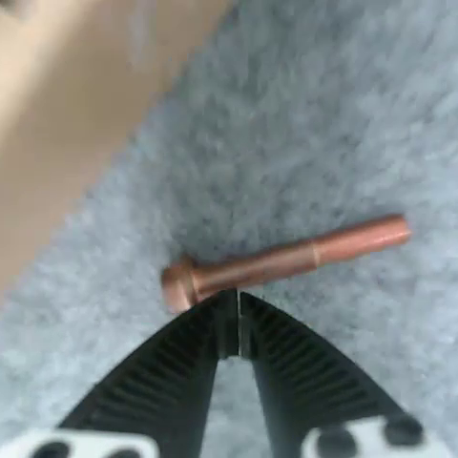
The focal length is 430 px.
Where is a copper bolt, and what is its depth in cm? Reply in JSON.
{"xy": [288, 260], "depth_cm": 13.4}
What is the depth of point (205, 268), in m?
0.14
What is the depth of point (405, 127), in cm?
13.1
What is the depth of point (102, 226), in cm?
13.7
